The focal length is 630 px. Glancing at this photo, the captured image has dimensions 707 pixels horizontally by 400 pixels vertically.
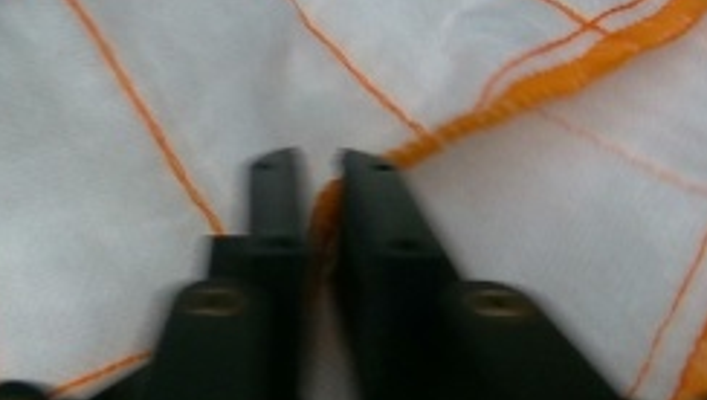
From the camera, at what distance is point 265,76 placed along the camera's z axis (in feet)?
0.413

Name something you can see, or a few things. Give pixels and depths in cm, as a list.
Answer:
- cloth (76, 102): 12.6 cm

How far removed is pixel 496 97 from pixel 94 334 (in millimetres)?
96

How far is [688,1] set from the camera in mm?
160

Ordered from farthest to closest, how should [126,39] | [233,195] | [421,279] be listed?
[126,39] → [233,195] → [421,279]

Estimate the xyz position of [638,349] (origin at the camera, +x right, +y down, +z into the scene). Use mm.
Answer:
(48, 26, 119)

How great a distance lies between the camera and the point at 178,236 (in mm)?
100

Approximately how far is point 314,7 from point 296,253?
8.9 cm

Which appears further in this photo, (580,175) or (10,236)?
(580,175)

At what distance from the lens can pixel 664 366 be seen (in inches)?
4.63

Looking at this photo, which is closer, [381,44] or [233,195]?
[233,195]

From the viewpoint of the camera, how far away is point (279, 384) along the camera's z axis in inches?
2.98

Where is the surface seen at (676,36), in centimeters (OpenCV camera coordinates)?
(7.3, -3.8, 15.5)

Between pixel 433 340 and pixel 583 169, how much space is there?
0.073 meters

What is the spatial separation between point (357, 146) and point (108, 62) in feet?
0.196

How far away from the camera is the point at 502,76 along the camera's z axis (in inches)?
5.68

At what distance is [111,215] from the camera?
0.107 meters

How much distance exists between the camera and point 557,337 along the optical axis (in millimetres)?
68
